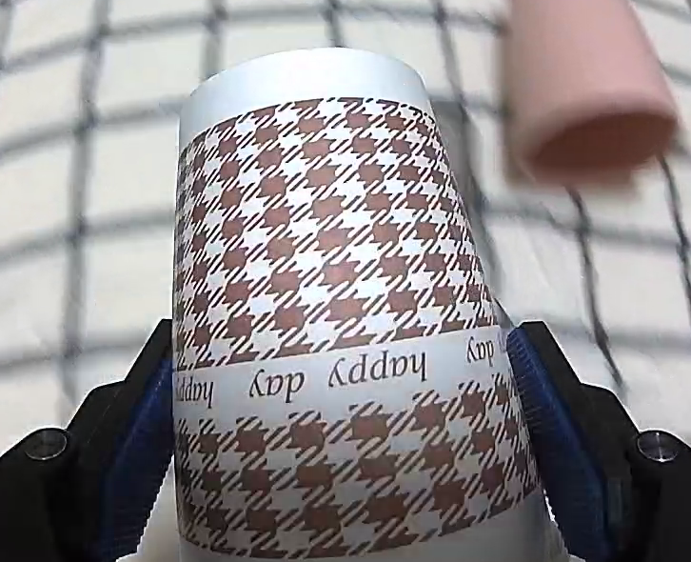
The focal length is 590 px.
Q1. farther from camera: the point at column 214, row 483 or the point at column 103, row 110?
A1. The point at column 103, row 110 is further away.

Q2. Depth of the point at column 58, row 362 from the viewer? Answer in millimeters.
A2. Its depth is about 221mm.

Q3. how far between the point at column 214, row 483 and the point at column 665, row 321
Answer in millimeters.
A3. approx 240mm

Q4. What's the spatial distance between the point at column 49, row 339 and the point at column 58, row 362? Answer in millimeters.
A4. About 11mm.

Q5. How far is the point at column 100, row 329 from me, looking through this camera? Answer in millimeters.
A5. It's roughly 227mm from the lens.

